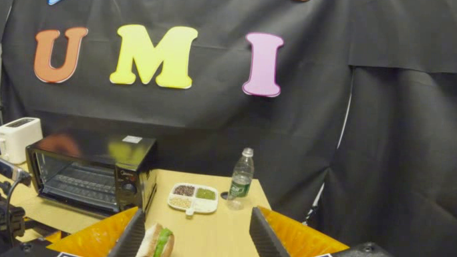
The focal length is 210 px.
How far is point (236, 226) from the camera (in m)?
0.533
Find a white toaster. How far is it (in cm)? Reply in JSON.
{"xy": [19, 134], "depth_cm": 65.2}
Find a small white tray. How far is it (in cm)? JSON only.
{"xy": [185, 202], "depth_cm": 62.7}
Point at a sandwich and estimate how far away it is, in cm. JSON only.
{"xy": [158, 241], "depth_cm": 36.4}
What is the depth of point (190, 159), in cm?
89.6
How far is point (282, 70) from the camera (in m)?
0.805
